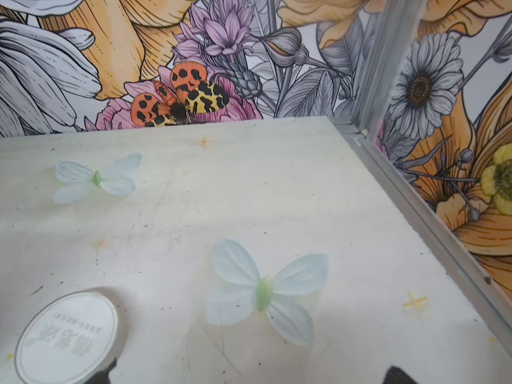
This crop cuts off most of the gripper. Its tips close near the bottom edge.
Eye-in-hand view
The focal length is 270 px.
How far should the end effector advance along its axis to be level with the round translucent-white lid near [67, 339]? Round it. About 0.07 m.
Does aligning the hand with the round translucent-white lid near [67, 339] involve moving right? No.
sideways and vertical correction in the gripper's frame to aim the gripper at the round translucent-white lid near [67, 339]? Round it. Left by 0.13 m; down by 0.06 m.
